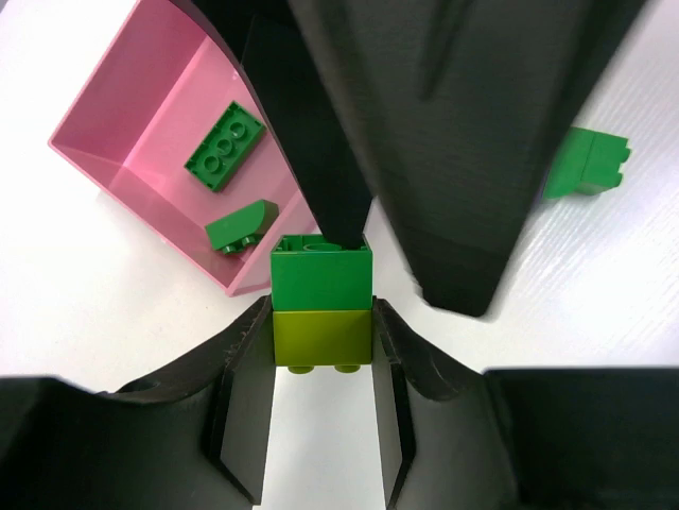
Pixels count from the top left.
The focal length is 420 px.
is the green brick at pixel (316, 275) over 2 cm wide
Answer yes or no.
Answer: yes
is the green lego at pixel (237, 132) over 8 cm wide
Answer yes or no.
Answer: no
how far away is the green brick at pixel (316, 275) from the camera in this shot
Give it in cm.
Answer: It's 12.8 cm away.
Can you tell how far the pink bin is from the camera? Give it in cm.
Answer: 32.2 cm, roughly.
